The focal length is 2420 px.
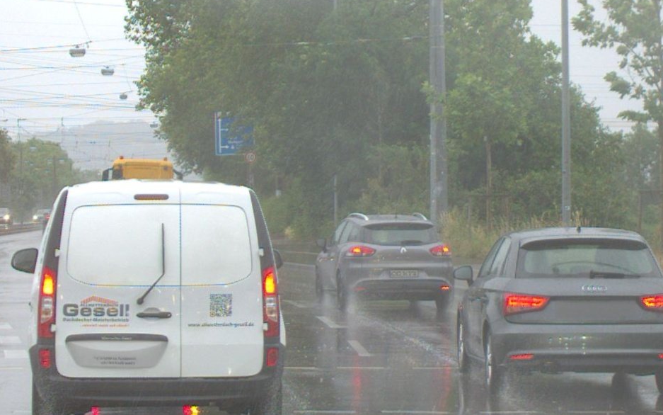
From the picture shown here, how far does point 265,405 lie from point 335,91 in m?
61.1

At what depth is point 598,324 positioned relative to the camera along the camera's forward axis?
779 inches

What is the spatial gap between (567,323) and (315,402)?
2.14 metres

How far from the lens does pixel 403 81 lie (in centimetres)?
7485

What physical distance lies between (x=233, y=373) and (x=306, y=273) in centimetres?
83

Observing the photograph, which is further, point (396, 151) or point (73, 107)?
point (396, 151)

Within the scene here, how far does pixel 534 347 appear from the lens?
19.9 m

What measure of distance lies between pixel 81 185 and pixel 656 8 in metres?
33.8

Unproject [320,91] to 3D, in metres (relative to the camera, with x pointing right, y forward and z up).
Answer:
(-0.36, 77.13, 3.68)

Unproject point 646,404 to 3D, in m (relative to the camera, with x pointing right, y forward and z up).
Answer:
(2.55, 19.72, -1.59)

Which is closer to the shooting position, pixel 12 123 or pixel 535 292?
pixel 12 123

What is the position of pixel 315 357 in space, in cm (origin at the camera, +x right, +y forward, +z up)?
(-10, 1604, -99)

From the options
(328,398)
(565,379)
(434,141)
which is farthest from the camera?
(434,141)

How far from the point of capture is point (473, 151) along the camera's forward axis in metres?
70.9

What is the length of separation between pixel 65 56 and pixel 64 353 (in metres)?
1.94

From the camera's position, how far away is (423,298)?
35.7 metres

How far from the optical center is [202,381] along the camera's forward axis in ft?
52.5

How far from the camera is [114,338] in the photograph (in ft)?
52.5

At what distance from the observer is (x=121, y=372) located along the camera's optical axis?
52.4 ft

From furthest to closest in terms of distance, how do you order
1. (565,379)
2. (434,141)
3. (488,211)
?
(434,141) > (488,211) > (565,379)

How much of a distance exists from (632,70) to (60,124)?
3471 cm

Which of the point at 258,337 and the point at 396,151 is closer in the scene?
the point at 258,337

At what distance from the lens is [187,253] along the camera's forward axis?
16.0 meters
